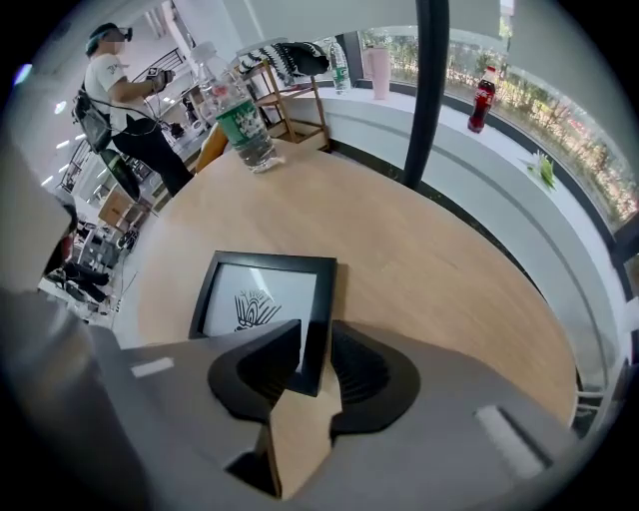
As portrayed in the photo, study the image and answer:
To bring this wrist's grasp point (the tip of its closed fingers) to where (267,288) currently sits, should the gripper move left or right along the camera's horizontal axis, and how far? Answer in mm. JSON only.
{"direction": "left", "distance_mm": 39}

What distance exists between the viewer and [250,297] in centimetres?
12.8

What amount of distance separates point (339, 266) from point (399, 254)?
5.9 centimetres

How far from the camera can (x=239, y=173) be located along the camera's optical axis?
0.28 m

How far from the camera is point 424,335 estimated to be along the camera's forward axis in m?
0.10

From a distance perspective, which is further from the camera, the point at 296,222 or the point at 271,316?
the point at 296,222

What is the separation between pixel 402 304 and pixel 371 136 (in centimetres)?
87.7

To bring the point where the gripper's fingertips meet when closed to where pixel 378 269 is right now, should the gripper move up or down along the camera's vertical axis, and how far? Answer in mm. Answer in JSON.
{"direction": "up", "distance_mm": 35}

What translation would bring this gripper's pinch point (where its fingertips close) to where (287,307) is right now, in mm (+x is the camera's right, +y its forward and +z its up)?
(-19, 12, 6)

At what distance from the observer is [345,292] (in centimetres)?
13.1

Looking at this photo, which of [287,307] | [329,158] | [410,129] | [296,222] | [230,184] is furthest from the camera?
[410,129]

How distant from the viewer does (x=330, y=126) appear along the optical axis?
2.766 ft

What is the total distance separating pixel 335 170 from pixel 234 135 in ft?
0.54

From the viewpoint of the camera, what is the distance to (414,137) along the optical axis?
0.779ft

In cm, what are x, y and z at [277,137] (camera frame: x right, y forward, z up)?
(-41.2, 126.4, 112.6)

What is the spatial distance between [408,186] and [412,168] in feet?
0.19

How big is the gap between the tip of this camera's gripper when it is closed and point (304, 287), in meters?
0.03

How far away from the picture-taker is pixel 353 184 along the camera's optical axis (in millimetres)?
186

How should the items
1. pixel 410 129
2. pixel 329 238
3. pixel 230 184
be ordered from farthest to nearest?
pixel 410 129 > pixel 230 184 > pixel 329 238

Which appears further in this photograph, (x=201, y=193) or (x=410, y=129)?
(x=410, y=129)

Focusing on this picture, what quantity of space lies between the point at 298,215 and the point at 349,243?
7.5cm

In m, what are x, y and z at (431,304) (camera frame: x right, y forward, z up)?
(0.097, 0.109, -0.047)

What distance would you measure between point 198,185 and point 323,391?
49.7cm

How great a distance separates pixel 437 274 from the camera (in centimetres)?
11.7

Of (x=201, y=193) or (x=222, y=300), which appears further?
(x=201, y=193)

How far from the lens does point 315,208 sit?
0.18m

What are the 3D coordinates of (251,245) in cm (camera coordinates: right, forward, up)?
(-8.5, 18.1, 0.7)
